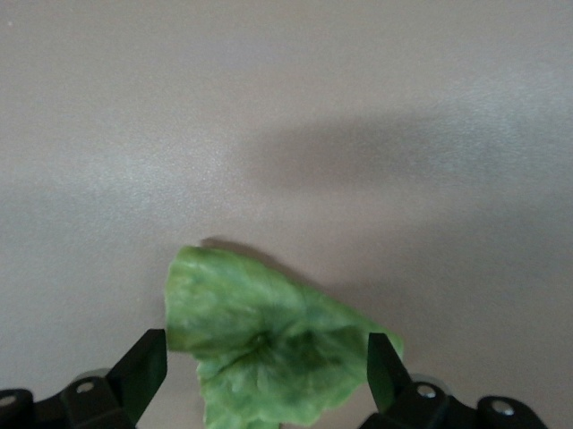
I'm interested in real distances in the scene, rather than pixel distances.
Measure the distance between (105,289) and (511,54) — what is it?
0.225 m

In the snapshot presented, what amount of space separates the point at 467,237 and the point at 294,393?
112 millimetres

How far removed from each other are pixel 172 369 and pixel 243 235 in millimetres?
81

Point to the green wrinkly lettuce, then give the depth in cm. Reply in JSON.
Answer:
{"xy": [269, 349], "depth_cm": 16.1}

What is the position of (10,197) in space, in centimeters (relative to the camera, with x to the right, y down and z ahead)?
(-13.8, -1.0, 17.0)

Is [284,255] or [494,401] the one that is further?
[284,255]

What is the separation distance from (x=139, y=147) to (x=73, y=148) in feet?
0.106

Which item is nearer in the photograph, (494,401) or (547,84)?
(494,401)

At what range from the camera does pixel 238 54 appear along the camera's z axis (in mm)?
159

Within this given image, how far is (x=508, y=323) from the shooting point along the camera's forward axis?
0.568ft

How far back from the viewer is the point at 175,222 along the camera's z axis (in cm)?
17.0

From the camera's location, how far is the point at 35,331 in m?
0.179

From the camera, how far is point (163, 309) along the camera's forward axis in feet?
0.578

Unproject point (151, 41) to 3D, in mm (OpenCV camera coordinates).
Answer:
(-64, -82, 159)

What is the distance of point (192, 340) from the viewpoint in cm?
15.7

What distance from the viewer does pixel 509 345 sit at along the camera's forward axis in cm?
17.5

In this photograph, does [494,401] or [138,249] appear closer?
[494,401]

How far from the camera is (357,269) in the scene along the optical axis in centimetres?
17.1
